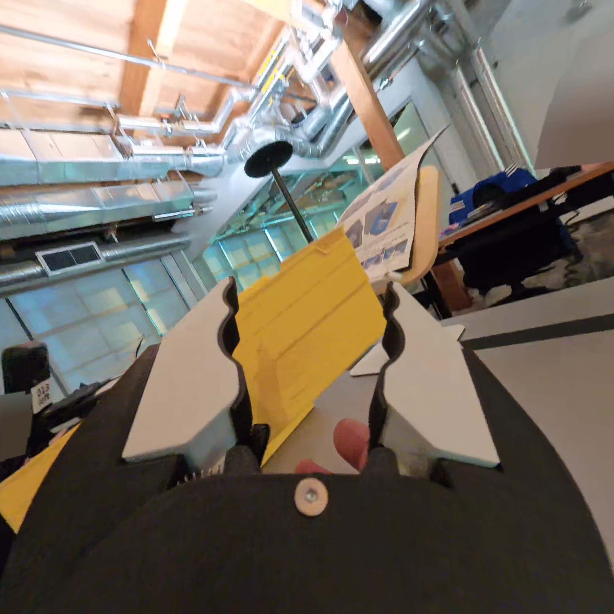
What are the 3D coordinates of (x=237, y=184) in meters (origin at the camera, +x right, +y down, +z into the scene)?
(-0.984, -1.747, 3.962)

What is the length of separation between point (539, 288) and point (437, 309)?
0.66 m

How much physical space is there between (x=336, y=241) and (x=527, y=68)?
15.260 feet

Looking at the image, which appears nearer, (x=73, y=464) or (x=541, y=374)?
(x=73, y=464)

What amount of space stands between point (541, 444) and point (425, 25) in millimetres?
3691

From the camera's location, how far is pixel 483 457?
5.9 cm

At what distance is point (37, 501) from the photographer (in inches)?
2.07

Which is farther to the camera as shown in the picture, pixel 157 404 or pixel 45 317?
pixel 45 317

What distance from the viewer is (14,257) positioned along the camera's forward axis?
3.80 meters

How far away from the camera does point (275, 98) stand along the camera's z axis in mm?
3337

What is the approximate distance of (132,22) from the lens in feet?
7.44

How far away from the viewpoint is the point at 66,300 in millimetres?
4497

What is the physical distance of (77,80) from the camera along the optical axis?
2.48m

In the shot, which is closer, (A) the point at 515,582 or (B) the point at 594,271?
(A) the point at 515,582

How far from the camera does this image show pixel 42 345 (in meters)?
0.33

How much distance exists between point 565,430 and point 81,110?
4.05 metres

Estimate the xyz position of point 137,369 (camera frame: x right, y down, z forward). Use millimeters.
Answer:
(-49, 18, 81)

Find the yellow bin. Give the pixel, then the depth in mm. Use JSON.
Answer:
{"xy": [302, 320], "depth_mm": 213}
